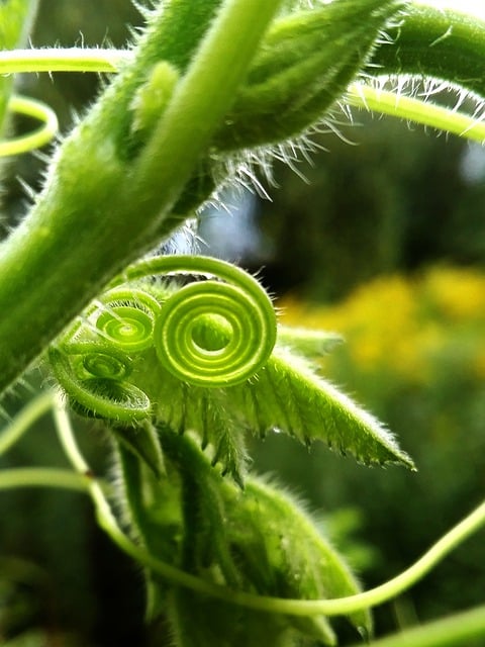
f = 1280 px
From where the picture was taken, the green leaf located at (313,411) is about 15.4 cm away.
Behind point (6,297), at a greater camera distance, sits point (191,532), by 4.7 cm.
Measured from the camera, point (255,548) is 17.3 cm away.
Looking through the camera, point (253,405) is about 15.9 cm away.
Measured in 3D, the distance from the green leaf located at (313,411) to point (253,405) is 0.9 cm.
